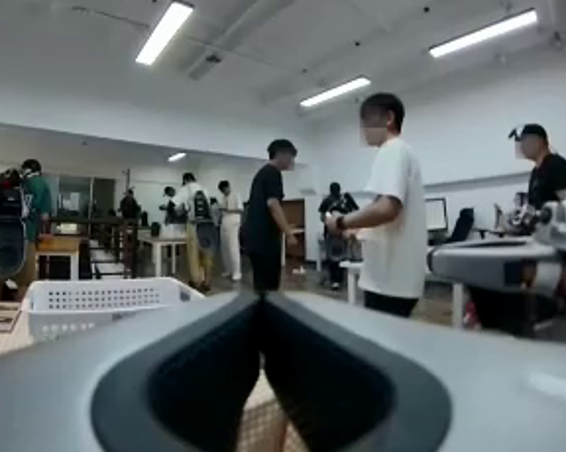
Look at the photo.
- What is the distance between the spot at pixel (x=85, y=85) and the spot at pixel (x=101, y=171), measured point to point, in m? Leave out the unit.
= 2.595
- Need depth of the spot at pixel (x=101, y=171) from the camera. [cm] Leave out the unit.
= 541.9
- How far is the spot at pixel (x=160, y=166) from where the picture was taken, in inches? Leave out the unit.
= 228.3
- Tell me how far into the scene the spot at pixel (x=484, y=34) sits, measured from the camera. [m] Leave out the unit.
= 2.361
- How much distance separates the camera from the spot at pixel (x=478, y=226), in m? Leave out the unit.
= 4.013
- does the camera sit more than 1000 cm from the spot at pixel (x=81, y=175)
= nope
